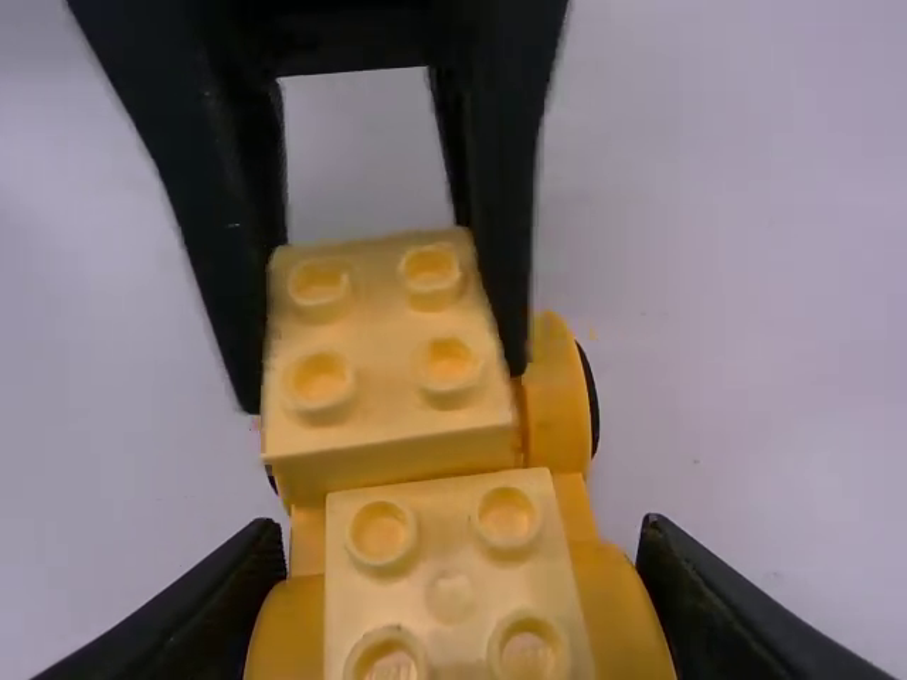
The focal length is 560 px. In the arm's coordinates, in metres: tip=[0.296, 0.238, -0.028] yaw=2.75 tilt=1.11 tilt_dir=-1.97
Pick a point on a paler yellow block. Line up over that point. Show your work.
Paler yellow block: at (448, 573)
Where the gripper would land: (459, 550)
Error right in the image ≈ -0.002 m
Error up in the image ≈ -0.012 m
Image right, in the arm's axes = (cos(yaw), sin(yaw)) = (cos(2.75), sin(2.75)) = (-0.924, 0.382)
Image up, in the arm's axes = (-sin(yaw), cos(yaw)) = (-0.382, -0.924)
Move = error right * image right + error up * image up = -0.002 * (-0.924, 0.382) + (-0.012) * (-0.382, -0.924) = (0.006, 0.010) m
New position = tip + move = (0.296, 0.238) + (0.006, 0.010) = (0.302, 0.248) m
Distance to move = sqrt(0.006^2 + 0.010^2) = 0.012 m
Lined up already (within 0.02 m)? 0.012 < 0.02, so yes
